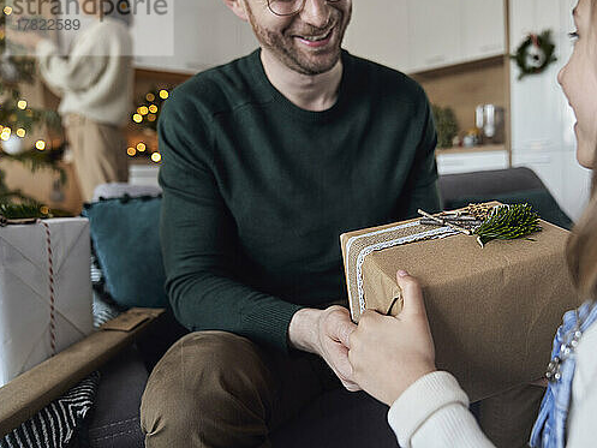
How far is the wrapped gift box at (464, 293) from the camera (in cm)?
49.9
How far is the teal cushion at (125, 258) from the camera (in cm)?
99.8
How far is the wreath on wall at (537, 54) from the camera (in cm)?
300.2
